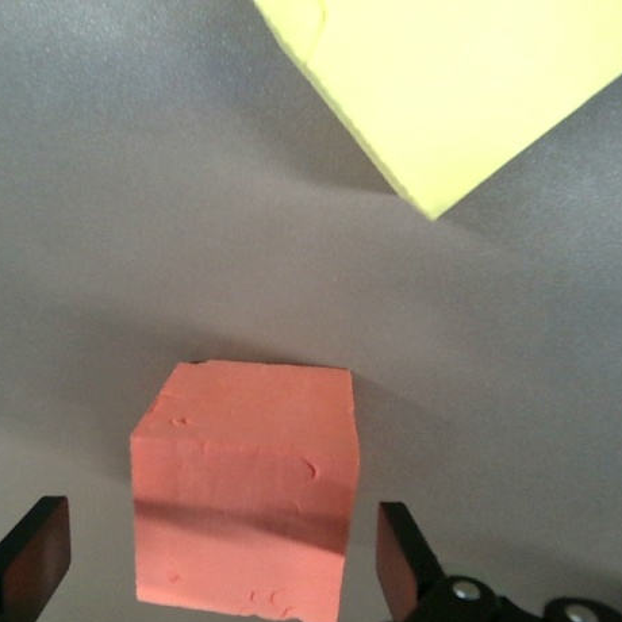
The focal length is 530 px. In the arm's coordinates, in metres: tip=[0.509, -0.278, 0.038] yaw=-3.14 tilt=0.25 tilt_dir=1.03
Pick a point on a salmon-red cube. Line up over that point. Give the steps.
Salmon-red cube: pixel (246, 495)
Going straight down, the gripper lands at: (224, 528)
Gap right in the image ≈ 0.010 m
Gap up in the image ≈ 0.023 m
Image right, in the arm's axes = (cos(yaw), sin(yaw)) = (cos(-3.14), sin(-3.14)) = (-1.000, -0.002)
Image up, in the arm's axes = (-sin(yaw), cos(yaw)) = (0.002, -1.000)
Move = gap right × image right + gap up × image up = 0.010 × (-1.000, -0.002) + 0.023 × (0.002, -1.000) = (-0.010, -0.023) m
New position = tip + move = (0.509, -0.278) + (-0.010, -0.023) = (0.499, -0.301) m
Distance to move = √((-0.010)² + (-0.023)²) = 0.025 m
Lined up already (within 0.02 m)? 0.025 ≥ 0.02, so no
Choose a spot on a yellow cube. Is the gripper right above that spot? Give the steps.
Yellow cube: pixel (468, 80)
Going straight down, the gripper lands at: (224, 528)
Gap right in the image ≈ 0.057 m
Gap up in the image ≈ 0.123 m
Image right, in the arm's axes = (cos(yaw), sin(yaw)) = (cos(-3.14), sin(-3.14)) = (-1.000, -0.002)
Image up, in the arm's axes = (-sin(yaw), cos(yaw)) = (0.002, -1.000)
Move = gap right × image right + gap up × image up = 0.057 × (-1.000, -0.002) + 0.123 × (0.002, -1.000) = (-0.057, -0.123) m
New position = tip + move = (0.509, -0.278) + (-0.057, -0.123) = (0.452, -0.401) m
Distance to move = √((-0.057)² + (-0.123)²) = 0.136 m
Lined up (within 0.02 m)? 0.136 ≥ 0.02, so no
